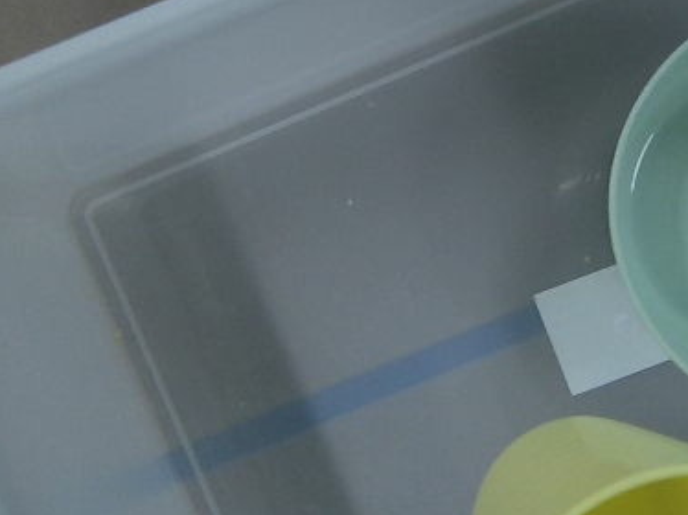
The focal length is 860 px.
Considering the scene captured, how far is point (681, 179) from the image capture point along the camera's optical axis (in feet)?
0.870

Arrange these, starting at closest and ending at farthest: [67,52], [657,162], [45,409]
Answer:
[67,52] → [45,409] → [657,162]

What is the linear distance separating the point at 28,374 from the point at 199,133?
3.53 inches

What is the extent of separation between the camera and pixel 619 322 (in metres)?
0.268

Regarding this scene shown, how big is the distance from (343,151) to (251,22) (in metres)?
0.082

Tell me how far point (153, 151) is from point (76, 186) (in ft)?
0.088

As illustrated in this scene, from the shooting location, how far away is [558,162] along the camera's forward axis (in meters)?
0.268

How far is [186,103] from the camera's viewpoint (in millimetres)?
246

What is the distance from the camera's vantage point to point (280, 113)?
10.80 inches

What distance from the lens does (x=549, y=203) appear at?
0.882ft

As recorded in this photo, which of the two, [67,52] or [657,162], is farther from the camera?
[657,162]

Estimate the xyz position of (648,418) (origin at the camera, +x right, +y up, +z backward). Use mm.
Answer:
(97, -51, -269)

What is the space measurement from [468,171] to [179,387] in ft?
0.375

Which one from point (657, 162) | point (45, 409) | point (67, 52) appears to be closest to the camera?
point (67, 52)

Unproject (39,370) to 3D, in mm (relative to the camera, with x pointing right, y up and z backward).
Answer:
(-79, -29, -234)

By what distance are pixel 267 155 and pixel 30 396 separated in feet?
0.326

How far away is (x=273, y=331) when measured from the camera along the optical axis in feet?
0.909

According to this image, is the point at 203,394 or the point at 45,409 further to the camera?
the point at 203,394

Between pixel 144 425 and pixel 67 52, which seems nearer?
pixel 67 52

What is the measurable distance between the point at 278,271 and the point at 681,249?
12.9cm

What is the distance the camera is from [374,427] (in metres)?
0.275

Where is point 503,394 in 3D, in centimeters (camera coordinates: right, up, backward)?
(5.1, -4.4, -27.2)

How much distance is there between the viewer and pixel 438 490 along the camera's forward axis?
0.275 m
